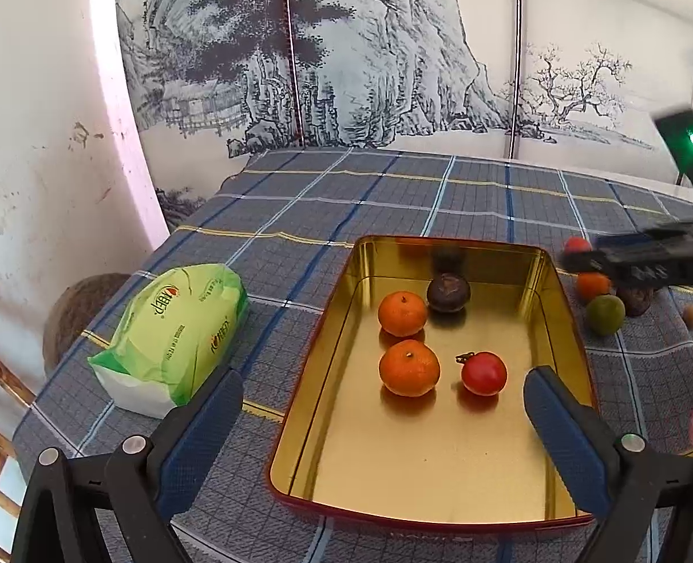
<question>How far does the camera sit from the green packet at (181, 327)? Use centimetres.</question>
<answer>About 23.5 cm.</answer>
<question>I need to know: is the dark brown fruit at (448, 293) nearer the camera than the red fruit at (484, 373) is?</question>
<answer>No.</answer>
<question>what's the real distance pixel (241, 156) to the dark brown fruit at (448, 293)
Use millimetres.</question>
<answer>About 723 mm.</answer>
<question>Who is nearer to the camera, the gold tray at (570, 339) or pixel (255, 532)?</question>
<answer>Pixel (255, 532).</answer>
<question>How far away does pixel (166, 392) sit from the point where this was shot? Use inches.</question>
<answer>About 8.1 in.</answer>
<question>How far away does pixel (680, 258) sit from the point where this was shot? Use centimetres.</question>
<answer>About 12.1 cm.</answer>
